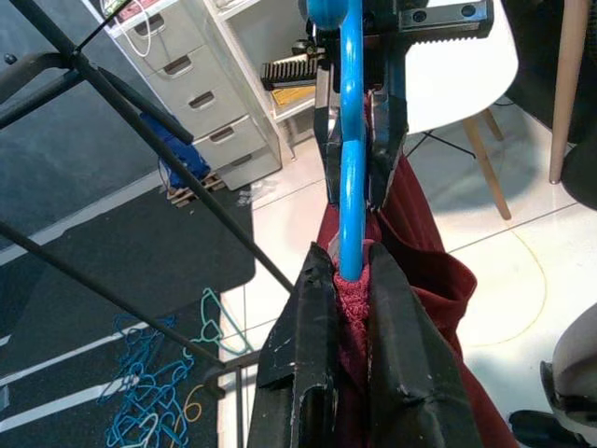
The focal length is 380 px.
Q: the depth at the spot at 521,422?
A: Approximately 72.8 cm.
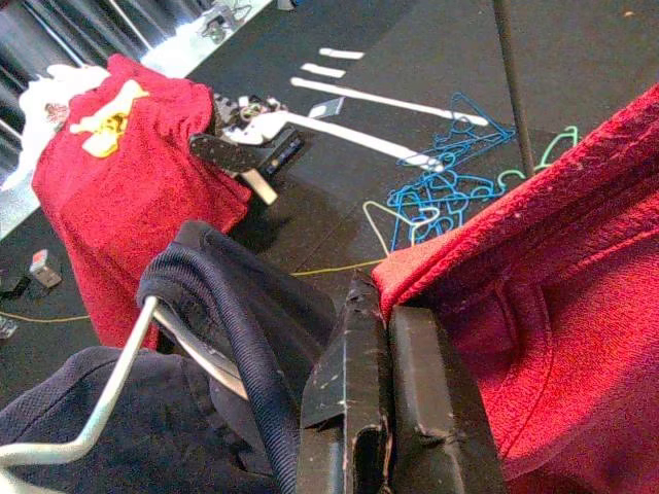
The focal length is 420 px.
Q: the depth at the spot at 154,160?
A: Approximately 104.7 cm.
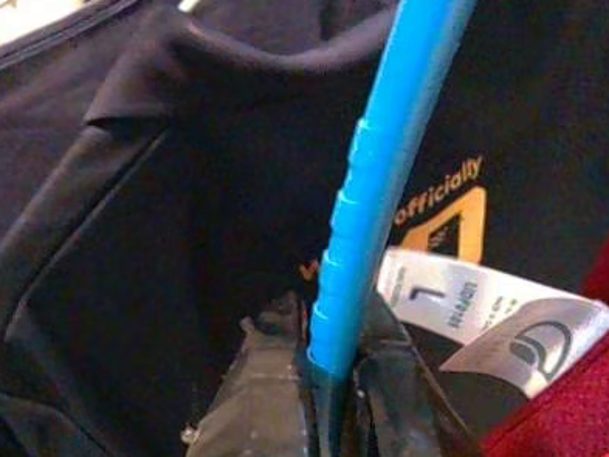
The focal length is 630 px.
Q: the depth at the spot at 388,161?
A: Approximately 6.8 cm.
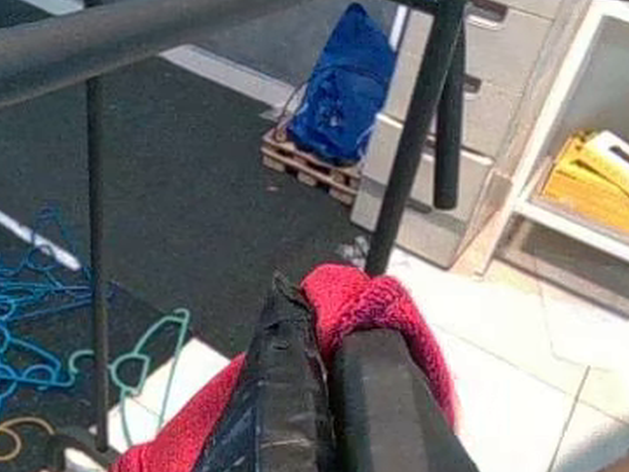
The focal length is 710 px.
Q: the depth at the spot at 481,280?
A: Approximately 159.8 cm.
